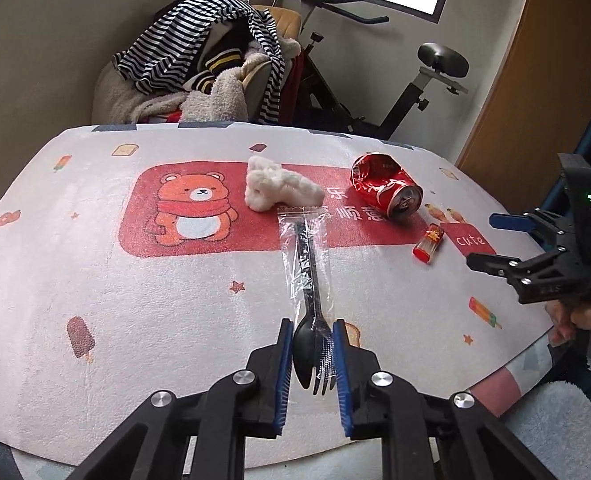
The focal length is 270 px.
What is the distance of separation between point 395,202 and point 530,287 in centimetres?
19.1

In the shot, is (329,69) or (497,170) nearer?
(497,170)

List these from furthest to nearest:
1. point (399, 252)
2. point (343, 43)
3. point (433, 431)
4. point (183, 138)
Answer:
point (343, 43) → point (183, 138) → point (399, 252) → point (433, 431)

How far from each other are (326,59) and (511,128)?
3.185 feet

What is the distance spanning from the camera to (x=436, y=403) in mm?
65

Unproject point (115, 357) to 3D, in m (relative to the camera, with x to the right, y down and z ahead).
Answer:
(-0.128, 0.080, 0.149)

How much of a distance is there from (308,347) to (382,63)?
52.72 inches

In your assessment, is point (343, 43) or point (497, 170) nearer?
point (497, 170)

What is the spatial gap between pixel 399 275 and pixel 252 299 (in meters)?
0.15

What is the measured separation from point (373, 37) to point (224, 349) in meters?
1.38

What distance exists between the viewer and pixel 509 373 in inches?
7.47

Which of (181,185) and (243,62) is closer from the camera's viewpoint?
(181,185)

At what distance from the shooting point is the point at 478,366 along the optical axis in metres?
0.19

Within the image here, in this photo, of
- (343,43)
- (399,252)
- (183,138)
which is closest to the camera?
(399,252)

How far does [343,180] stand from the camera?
393 mm

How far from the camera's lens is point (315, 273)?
13.4cm

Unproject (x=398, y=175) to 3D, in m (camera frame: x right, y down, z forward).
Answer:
(0.144, -0.093, 0.361)

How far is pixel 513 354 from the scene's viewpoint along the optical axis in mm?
205

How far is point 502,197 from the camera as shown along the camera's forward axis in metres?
0.61

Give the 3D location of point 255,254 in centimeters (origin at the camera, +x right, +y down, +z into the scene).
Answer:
(-3.7, 1.3, 24.9)

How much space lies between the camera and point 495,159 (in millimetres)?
579

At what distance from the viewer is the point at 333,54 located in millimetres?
1121

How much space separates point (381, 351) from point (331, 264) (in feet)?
0.31
